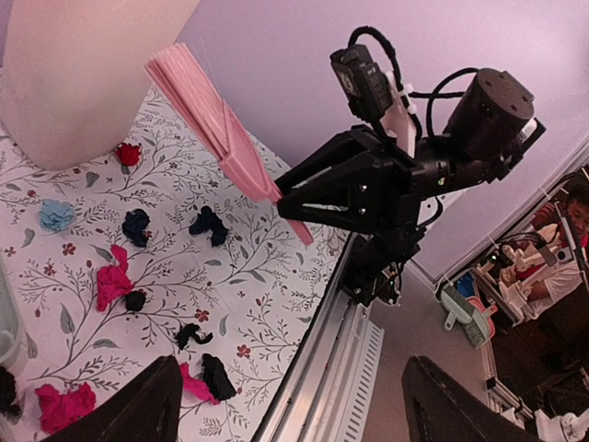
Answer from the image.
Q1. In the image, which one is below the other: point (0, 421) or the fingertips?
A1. point (0, 421)

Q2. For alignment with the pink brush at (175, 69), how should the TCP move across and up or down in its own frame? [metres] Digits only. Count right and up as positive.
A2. (-0.057, 0.094)

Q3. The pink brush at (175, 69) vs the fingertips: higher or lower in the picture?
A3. higher

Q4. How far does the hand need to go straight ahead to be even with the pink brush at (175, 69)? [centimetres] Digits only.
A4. 8.8

